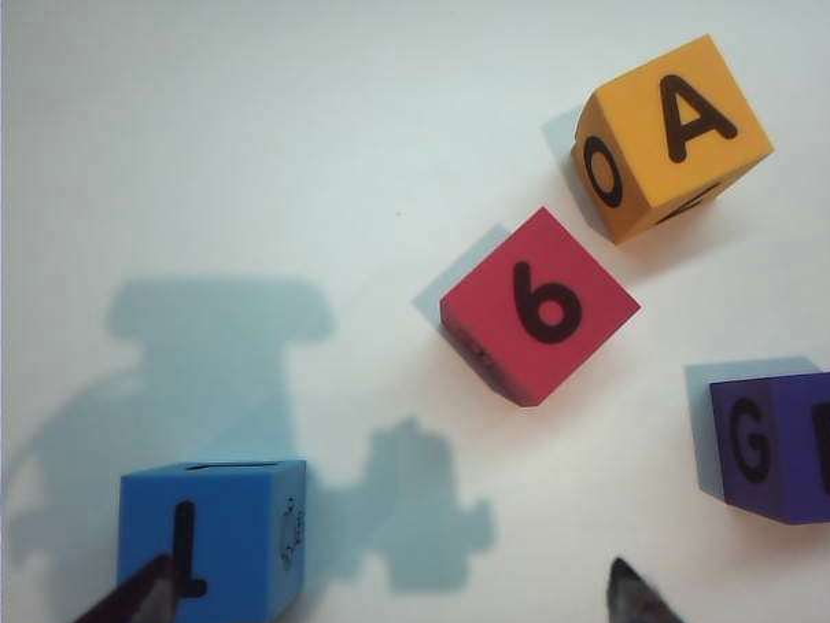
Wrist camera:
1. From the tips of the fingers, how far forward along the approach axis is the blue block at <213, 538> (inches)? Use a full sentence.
The blue block at <213, 538> lies ahead of the gripper tips, along the gripper axis, by 3.2 inches.
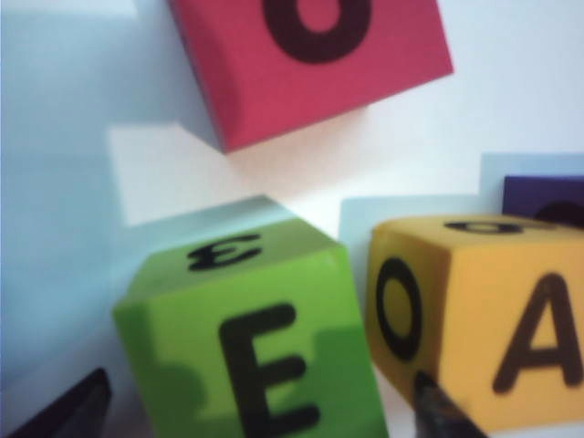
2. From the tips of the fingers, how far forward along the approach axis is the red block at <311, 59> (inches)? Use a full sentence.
The red block at <311, 59> lies ahead of the gripper tips, along the gripper axis, by 0.8 inches.
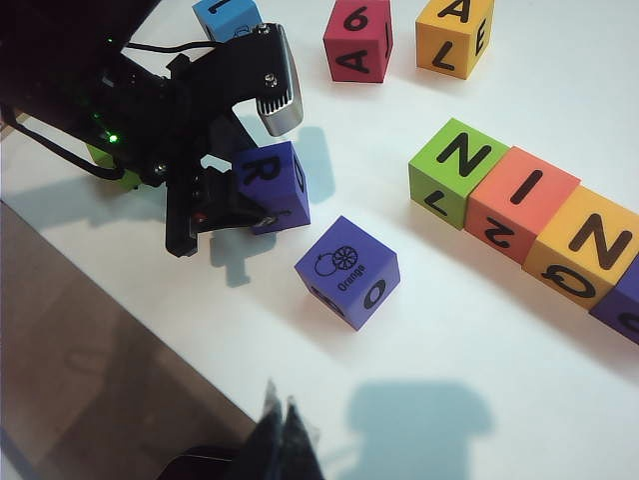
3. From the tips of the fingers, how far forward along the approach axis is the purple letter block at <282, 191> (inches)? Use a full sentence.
The purple letter block at <282, 191> lies ahead of the gripper tips, along the gripper axis, by 9.8 inches.
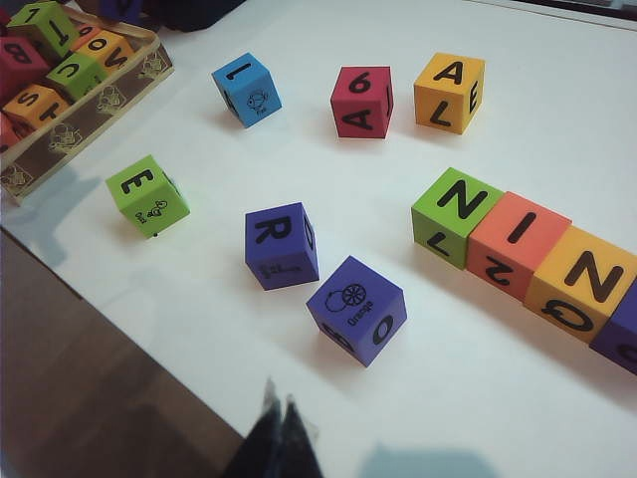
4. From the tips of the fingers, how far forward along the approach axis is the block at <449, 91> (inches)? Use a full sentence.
The block at <449, 91> lies ahead of the gripper tips, along the gripper axis, by 14.7 inches.
